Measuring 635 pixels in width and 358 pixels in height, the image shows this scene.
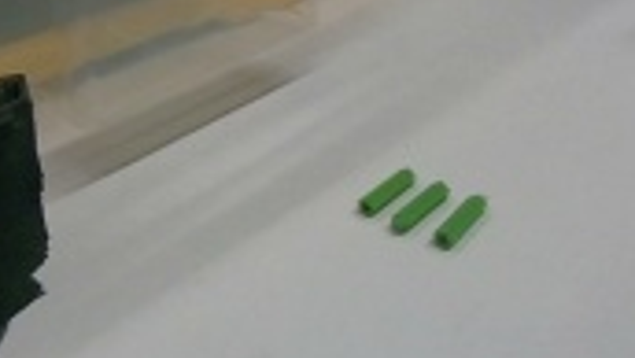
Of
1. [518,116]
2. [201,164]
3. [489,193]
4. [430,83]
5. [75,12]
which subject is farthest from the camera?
[430,83]

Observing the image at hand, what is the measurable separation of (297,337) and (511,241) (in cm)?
7.4

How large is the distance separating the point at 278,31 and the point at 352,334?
139 millimetres

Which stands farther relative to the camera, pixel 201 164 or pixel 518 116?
pixel 518 116

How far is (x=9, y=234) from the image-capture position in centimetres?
8.8

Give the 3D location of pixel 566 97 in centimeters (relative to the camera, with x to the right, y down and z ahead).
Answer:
(10.2, -3.3, 32.0)

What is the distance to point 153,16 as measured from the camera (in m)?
0.26

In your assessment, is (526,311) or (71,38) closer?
(526,311)

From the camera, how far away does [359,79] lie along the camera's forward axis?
341 mm

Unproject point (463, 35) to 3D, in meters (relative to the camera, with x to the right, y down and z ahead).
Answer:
(0.070, -0.069, 0.375)

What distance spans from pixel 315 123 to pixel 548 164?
0.09 meters

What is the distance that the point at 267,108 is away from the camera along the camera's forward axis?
32.1 cm

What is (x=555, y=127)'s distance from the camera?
30.0 cm

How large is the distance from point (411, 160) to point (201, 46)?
0.09 meters

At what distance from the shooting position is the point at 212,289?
233 mm

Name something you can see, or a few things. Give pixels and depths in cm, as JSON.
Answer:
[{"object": "pegs", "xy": [422, 204], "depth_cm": 25.9}]

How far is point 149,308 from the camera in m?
0.23

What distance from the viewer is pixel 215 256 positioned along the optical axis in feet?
0.80
